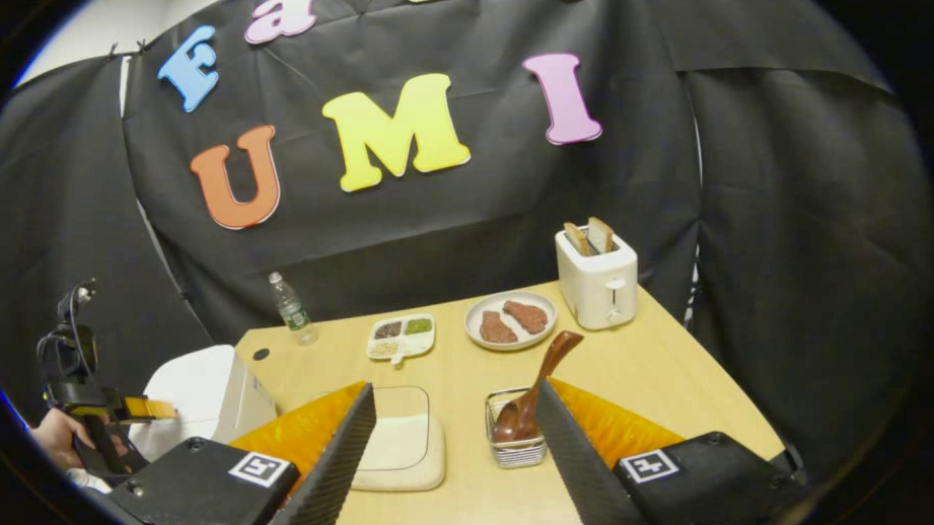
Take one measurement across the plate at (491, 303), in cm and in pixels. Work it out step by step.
Real size ≈ 20.0 cm
Edges: (464, 320), (556, 320)
Size in pixels = 556 - 464 = 92 px
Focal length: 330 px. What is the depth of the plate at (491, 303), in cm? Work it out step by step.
Depth = focal length · real size / size in pixels = 330 · 20.0 / 92 = 71.7 cm
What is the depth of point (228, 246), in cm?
84.9
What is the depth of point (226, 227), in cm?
82.5
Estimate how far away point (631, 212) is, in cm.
88.0
